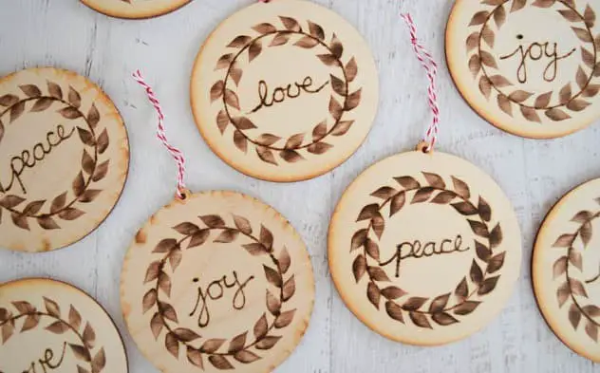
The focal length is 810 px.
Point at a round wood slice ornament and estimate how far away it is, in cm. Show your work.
Location: (423, 248)
Edge pixels: (363, 174), (486, 324)
Size in pixels = sqrt((486 - 363)^2 + (324 - 174)^2) = 194 px
Real size ≈ 8.8 cm
Depth = focal length * real size / size in pixels = 810 * 8.8 / 194 = 36.7 cm
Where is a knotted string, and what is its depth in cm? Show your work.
Location: (430, 77)
Edge pixels: (409, 14), (432, 149)
Size in pixels = sqrt((432 - 409)^2 + (149 - 14)^2) = 137 px
Real size ≈ 6.3 cm
Depth = focal length * real size / size in pixels = 810 * 6.3 / 137 = 37.2 cm
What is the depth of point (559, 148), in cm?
37.8
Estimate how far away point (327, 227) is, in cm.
37.2
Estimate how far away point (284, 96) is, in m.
0.365
